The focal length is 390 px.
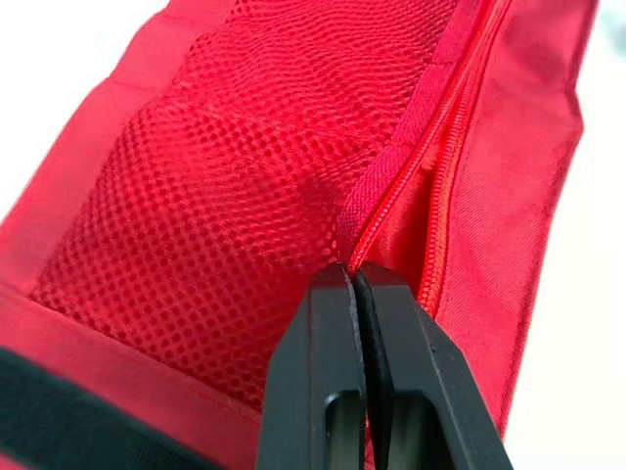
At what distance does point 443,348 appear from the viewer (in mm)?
65

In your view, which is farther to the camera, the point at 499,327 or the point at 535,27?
the point at 535,27

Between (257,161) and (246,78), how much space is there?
0.124ft

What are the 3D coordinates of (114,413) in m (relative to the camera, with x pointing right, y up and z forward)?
(-0.054, -0.048, 0.102)

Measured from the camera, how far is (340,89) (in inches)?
5.23

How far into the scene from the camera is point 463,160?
0.124 meters

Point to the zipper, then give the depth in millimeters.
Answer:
(368, 238), 98 millimeters

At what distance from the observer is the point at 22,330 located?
114 millimetres

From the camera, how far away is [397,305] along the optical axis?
0.070 meters

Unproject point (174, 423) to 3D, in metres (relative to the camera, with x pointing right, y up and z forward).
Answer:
(-0.036, -0.049, 0.099)

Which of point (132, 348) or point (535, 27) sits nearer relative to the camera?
point (132, 348)

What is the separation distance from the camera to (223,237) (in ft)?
0.380

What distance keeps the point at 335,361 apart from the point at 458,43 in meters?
0.127

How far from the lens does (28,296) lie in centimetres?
11.9

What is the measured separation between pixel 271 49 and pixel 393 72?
49 millimetres

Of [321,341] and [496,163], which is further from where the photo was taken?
[496,163]

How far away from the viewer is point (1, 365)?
4.28 inches

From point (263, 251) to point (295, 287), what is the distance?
0.015 metres
